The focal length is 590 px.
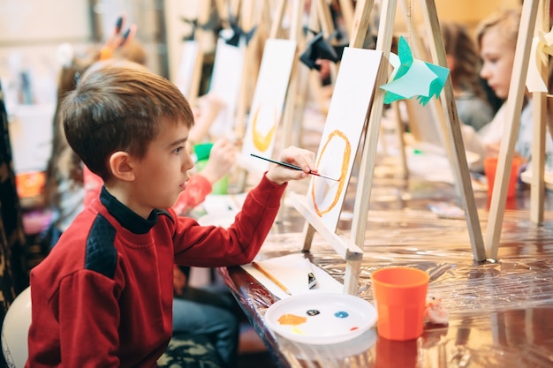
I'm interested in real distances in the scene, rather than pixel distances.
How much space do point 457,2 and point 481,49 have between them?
170 centimetres

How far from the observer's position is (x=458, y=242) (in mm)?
1505

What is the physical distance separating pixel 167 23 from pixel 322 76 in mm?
1370

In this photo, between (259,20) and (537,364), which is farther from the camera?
(259,20)

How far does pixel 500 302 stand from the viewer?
1.15 meters

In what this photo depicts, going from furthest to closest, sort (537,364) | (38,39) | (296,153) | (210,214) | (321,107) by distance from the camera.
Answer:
(38,39) → (321,107) → (210,214) → (296,153) → (537,364)

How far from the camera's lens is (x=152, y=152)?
1.09 meters

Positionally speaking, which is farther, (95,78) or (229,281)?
(229,281)

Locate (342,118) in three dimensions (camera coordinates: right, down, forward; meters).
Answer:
(0.14, -0.14, 1.26)

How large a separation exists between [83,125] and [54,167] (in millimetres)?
1350

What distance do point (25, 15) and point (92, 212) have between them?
2.78 meters

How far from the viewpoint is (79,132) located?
1089 millimetres

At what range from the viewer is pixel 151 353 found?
3.83 ft

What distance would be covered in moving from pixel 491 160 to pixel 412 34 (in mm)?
755

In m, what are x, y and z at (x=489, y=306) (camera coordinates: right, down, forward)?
(0.41, 0.23, 1.13)

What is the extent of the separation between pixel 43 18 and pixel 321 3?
7.30 feet

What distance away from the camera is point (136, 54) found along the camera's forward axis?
2979mm

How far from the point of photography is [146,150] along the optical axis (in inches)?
42.6

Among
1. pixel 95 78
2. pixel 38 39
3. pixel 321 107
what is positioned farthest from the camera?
pixel 38 39

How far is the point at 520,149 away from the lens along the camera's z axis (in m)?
2.28

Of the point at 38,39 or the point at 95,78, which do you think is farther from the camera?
the point at 38,39

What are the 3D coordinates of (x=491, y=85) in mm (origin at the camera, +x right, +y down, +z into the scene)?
(883, -406, 2426)

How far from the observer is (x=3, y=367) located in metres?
1.42
